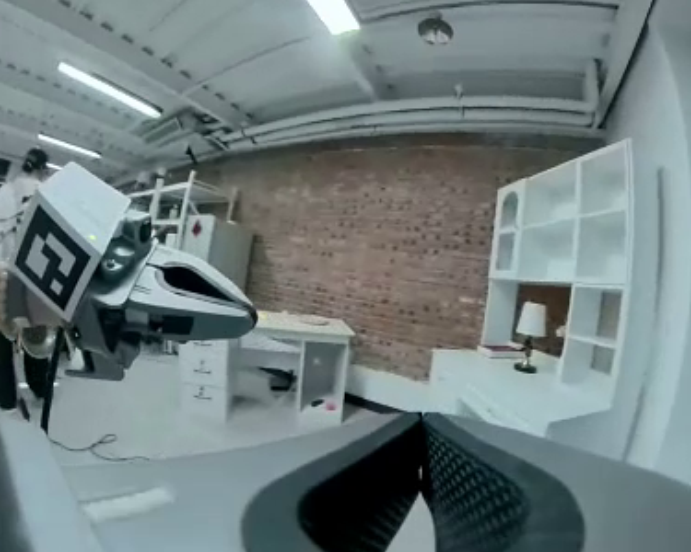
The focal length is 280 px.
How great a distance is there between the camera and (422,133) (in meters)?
2.272

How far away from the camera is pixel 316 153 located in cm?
289.6

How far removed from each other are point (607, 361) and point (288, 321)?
2037 millimetres

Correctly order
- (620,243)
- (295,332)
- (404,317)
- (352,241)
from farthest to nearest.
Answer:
(352,241) > (404,317) > (295,332) > (620,243)

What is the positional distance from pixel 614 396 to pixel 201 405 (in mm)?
2351

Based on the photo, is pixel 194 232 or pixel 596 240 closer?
pixel 596 240

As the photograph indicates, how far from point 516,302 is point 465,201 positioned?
2.960ft

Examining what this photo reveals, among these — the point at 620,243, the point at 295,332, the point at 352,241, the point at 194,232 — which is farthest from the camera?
the point at 194,232

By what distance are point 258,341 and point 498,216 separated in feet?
7.139

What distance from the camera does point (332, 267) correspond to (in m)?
2.654

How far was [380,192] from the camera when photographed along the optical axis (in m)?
2.442

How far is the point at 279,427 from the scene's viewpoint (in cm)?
186.5

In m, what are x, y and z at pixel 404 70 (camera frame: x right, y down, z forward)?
(0.404, -1.734, 2.001)

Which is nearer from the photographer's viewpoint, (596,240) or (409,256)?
(596,240)

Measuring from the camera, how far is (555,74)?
1412 millimetres

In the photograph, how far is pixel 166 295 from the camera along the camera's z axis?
21.0 cm

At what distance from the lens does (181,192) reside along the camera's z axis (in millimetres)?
3184

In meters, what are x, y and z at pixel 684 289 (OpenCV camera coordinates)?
(1.165, 0.056, 0.520)

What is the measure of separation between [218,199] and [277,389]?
242.9 centimetres

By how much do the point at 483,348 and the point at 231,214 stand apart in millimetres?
3237

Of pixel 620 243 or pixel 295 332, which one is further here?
pixel 295 332

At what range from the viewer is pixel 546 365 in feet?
3.990

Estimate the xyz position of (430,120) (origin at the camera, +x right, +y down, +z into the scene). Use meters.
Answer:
(0.621, -1.254, 1.977)
